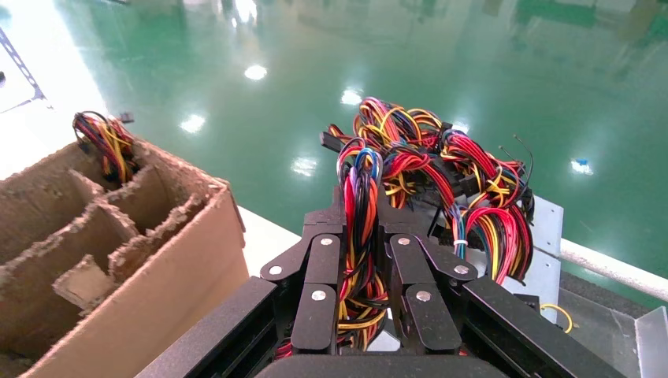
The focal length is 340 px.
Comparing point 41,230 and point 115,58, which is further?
point 115,58

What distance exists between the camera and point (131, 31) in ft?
9.598

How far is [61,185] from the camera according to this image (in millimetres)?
504

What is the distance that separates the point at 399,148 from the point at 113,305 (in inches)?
13.03

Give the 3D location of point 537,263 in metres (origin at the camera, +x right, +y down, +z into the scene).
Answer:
(0.216, 0.076, 0.367)

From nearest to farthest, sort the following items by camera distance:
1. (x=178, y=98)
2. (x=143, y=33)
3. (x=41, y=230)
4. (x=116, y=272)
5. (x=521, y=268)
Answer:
1. (x=521, y=268)
2. (x=116, y=272)
3. (x=41, y=230)
4. (x=178, y=98)
5. (x=143, y=33)

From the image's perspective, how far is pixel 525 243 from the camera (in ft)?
1.104

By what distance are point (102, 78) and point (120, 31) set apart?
2.605ft

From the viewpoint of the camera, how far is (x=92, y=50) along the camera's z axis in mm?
2650

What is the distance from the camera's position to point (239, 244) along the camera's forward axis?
0.551 meters

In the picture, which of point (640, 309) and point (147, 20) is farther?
point (147, 20)

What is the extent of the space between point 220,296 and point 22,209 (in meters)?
0.299

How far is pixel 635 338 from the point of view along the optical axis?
459mm

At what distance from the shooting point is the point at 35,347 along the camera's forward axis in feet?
1.489

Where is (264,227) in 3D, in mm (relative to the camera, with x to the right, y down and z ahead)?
(-159, 77, 756)

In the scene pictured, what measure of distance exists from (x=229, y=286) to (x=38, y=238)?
287 millimetres

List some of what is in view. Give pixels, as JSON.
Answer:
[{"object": "box", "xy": [119, 245]}]

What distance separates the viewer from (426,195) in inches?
14.25
